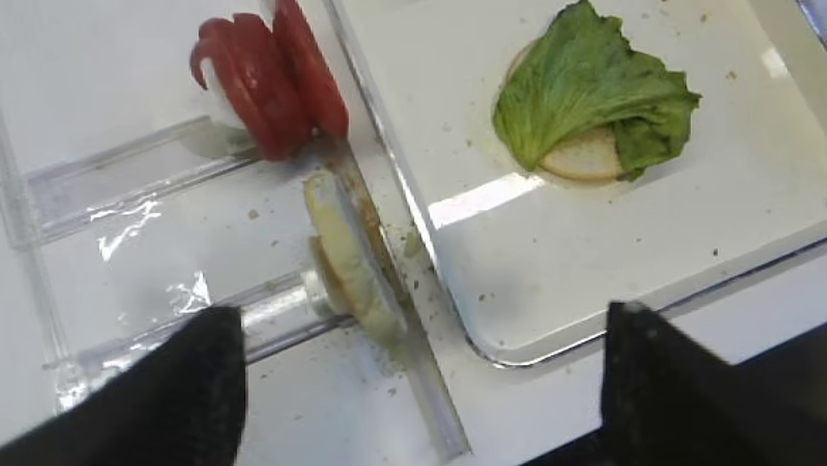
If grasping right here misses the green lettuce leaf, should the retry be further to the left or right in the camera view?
Right.
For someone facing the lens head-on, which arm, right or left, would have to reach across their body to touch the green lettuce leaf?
Right.
